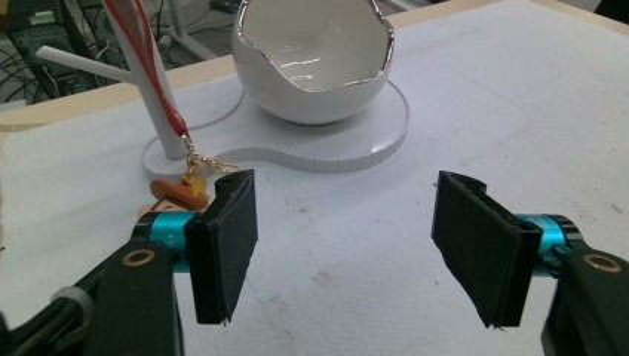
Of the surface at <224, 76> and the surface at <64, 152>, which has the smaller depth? surface at <64, 152>
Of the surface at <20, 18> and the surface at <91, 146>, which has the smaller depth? surface at <91, 146>
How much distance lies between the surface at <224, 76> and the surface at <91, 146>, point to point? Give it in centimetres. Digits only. 17.1
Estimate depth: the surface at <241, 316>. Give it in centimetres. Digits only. 19.0
